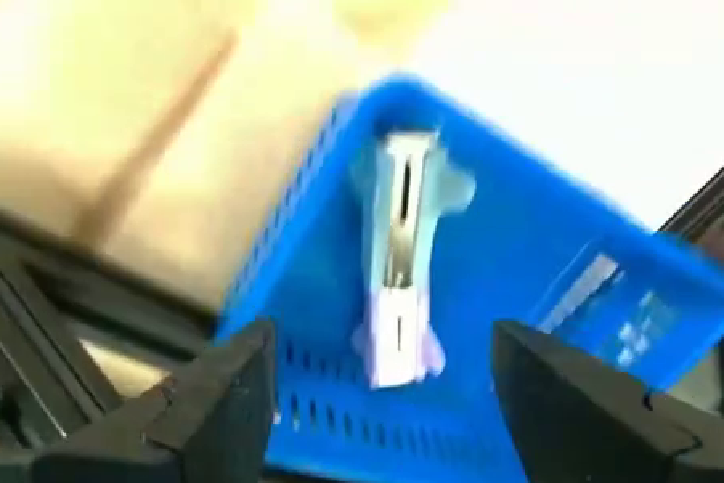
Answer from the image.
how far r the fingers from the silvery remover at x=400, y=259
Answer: Roughly 0.064 metres.
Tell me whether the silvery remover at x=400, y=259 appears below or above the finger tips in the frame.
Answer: Above.
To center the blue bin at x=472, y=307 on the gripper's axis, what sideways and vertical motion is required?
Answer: Right by 0.046 metres and down by 0.039 metres.
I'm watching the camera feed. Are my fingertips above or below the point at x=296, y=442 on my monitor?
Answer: Above.
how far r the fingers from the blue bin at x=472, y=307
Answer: Roughly 0.117 metres.
